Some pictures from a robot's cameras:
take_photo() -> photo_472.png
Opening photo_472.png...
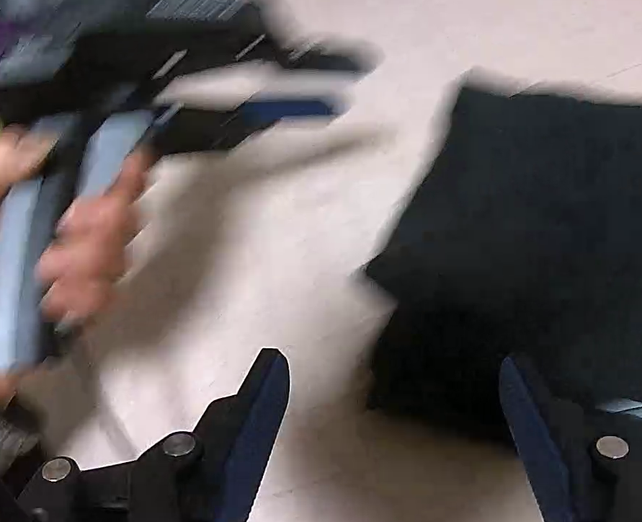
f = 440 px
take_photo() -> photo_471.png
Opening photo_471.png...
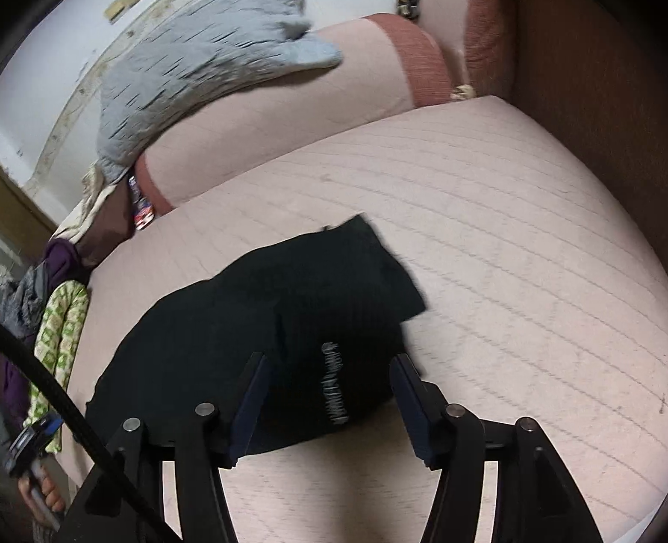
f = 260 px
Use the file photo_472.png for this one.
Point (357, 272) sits 9.1 inches from the camera.
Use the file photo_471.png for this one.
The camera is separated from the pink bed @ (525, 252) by 7.9 inches.
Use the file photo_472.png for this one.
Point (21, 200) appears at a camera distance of 5.8 inches.
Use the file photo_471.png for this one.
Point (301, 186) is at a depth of 14.6 inches.
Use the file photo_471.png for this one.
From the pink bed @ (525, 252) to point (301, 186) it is 12.0 inches.
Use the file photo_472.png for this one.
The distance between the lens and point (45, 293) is 5.8 inches.
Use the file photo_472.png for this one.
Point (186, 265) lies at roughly 11.0 inches from the camera.
